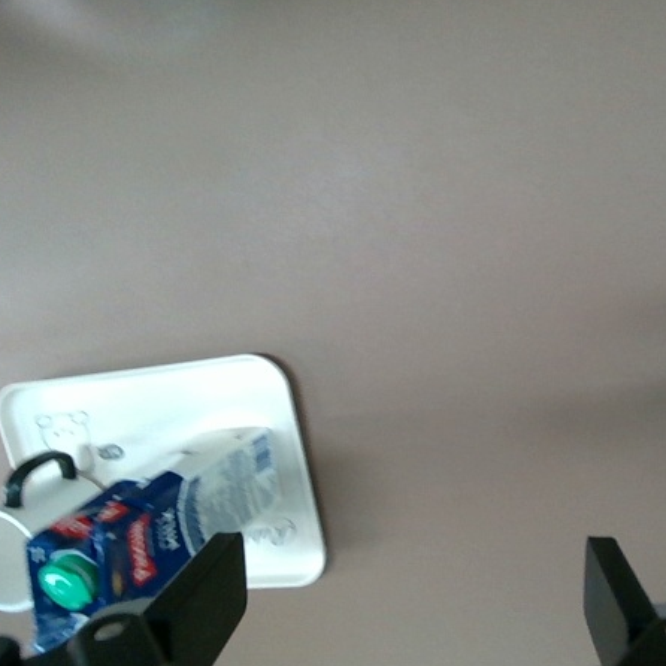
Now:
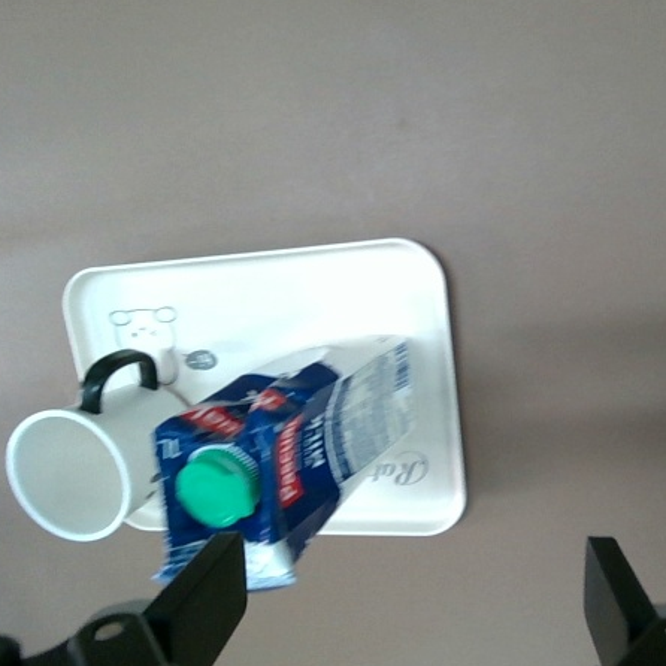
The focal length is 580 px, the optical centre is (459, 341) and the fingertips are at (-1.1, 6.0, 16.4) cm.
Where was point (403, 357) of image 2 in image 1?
[262, 446]
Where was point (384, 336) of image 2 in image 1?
[245, 430]
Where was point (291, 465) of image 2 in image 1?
[143, 554]
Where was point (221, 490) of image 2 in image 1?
[70, 585]
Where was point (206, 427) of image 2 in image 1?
[72, 534]
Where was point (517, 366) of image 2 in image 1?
[355, 448]
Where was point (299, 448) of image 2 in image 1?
[151, 540]
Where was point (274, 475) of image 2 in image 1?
[109, 572]
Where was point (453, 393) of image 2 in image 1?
[305, 472]
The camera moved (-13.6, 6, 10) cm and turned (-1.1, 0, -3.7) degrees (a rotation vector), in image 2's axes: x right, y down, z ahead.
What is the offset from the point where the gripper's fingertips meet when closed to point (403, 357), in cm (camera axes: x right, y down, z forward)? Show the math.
Match in image 1: (262, 446)
Lens distortion: small
With the camera's turn undone = (262, 446) rotated by (1.1, 0, 3.7) degrees = (257, 422)
Parallax in x = 257 - 403 = -146 px
Pixels from centre = 257 - 459 = -202 px
Depth = (focal length · move right - pixels from centre · move ahead) / parallax = (580 · (-13.6) - (-202) · 10) / (-146) = (-7888 - (-2020)) / (-146) = -5868 / (-146) = 40.2 cm
Right of the camera = (x - centre x) · depth / focal length = (403 - 459) · 40.2 / 580 = -3.9 cm
Down from the camera = (y - centre y) · depth / focal length = (357 - 341) · 40.2 / 580 = 1.1 cm
From the fingertips = (right, down, depth) - fingertips = (-3.9, 1.1, 40.2) - (-1.1, 6.0, 16.4) = (-2.8, -4.9, 23.8) cm
If I closed now, would that point be between the fingertips? no
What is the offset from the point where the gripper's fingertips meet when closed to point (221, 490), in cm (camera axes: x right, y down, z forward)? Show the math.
Match in image 1: (70, 585)
Lens distortion: small
With the camera's turn undone = (70, 585) rotated by (1.1, 0, 3.7) degrees = (58, 547)
Parallax in x = 58 - 221 = -163 px
Pixels from centre = 58 - 459 = -401 px
Depth = (focal length · move right - pixels from centre · move ahead) / parallax = (580 · (-13.6) - (-401) · 10) / (-163) = (-7888 - (-4010)) / (-163) = -3878 / (-163) = 23.8 cm
Right of the camera = (x - centre x) · depth / focal length = (221 - 459) · 23.8 / 580 = -9.8 cm
Down from the camera = (y - centre y) · depth / focal length = (490 - 341) · 23.8 / 580 = 6.1 cm
From the fingertips = (right, down, depth) - fingertips = (-9.8, 6.1, 23.8) - (-1.1, 6.0, 16.4) = (-8.7, 0.1, 7.4) cm
If I closed now, would that point be between the fingertips? no
